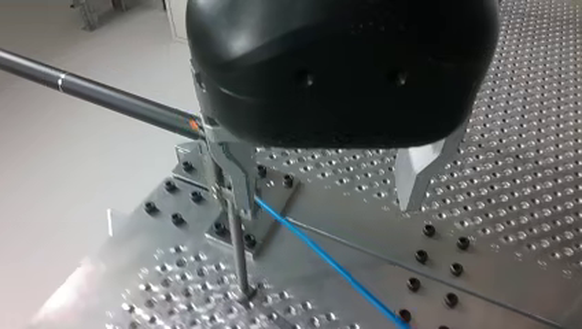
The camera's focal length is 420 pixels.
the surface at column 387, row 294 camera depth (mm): 340
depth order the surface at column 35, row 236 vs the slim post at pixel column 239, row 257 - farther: surface at column 35, row 236
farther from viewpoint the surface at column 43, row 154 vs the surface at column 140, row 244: surface at column 43, row 154
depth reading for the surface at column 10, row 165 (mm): 1446
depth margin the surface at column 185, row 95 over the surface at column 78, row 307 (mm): 1388
